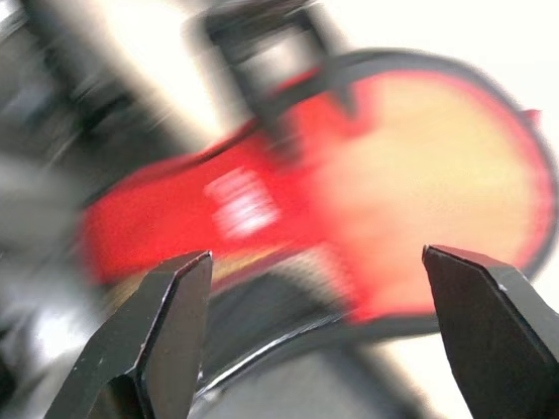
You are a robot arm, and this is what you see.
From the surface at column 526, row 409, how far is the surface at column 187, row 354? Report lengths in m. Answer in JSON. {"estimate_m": 0.063}
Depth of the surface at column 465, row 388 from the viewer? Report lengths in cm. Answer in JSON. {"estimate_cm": 8.6}
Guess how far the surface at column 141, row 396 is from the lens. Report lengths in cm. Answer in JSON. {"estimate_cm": 6.1}
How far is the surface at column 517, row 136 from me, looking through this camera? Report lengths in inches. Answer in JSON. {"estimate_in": 10.2}
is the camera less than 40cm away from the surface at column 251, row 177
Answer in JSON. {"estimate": true}
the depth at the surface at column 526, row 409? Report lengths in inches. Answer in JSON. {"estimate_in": 2.7}
